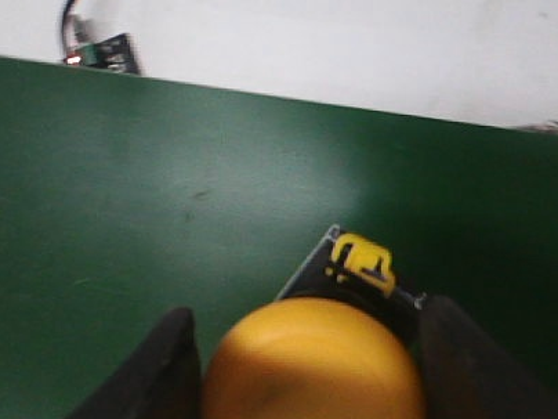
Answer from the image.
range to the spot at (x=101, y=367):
27.4cm
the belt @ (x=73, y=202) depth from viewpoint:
27.0cm
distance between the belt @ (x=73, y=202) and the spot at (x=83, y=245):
1.7cm
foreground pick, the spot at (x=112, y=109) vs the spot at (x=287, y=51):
The spot at (x=112, y=109)
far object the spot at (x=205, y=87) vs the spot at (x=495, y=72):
The spot at (x=495, y=72)
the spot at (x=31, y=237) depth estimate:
27.4cm
